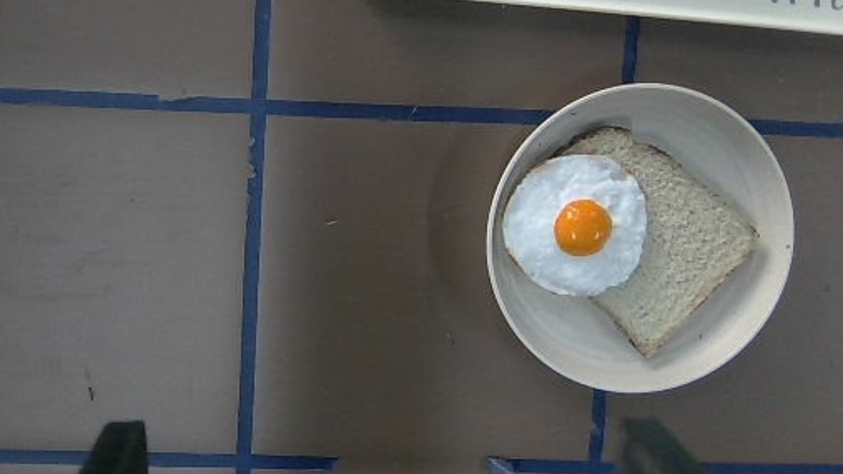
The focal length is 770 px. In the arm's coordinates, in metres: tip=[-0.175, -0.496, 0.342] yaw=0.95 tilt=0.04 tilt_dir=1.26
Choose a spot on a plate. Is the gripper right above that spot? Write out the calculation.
Plate: pixel (552, 328)
Going straight down, the gripper lands at: (314, 202)
Gap right in the image: about 0.156 m
Gap up in the image: about -0.084 m
Image right, in the arm's axes = (cos(yaw), sin(yaw)) = (cos(0.95), sin(0.95)) = (0.582, 0.813)
Image up, in the arm's axes = (-sin(yaw), cos(yaw)) = (-0.813, 0.582)
Move = gap right * image right + gap up * image up = 0.156 * (0.582, 0.813) + (-0.084) * (-0.813, 0.582) = (0.159, 0.078) m
Goal = tip + move = (-0.175, -0.496) + (0.159, 0.078) = (-0.016, -0.418) m
Distance to move = sqrt(0.159^2 + 0.078^2) = 0.177 m
Lined up (within 0.02 m)? 0.177 >= 0.02, so no
